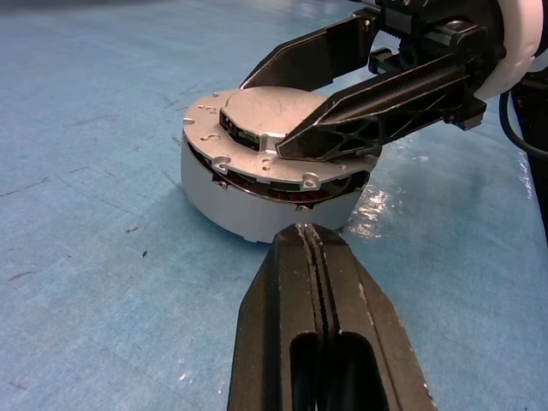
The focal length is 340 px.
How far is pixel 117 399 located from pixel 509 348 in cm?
14.3

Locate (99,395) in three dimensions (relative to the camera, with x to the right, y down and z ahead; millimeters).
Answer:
(-53, 57, 101)

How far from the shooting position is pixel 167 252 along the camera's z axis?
0.149 metres

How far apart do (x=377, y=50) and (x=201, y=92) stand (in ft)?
0.547

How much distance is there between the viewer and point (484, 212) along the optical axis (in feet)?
0.676

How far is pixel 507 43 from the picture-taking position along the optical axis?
0.140 m

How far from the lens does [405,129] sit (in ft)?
0.426

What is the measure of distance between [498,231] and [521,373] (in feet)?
0.305

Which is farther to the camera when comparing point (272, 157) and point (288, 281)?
point (272, 157)

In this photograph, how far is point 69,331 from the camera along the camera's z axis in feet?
0.379

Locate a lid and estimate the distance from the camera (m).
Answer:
(265, 128), 0.139 m

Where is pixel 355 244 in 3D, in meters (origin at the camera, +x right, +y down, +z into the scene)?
(0.040, 0.018, 0.167)

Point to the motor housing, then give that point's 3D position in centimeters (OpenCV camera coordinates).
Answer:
(222, 201), at (-2.2, -0.2, 14.1)

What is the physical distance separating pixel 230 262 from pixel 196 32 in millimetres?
413

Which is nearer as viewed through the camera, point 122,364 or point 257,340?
point 257,340

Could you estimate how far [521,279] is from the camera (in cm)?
16.4

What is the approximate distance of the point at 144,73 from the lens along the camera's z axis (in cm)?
31.2

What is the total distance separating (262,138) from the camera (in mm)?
136
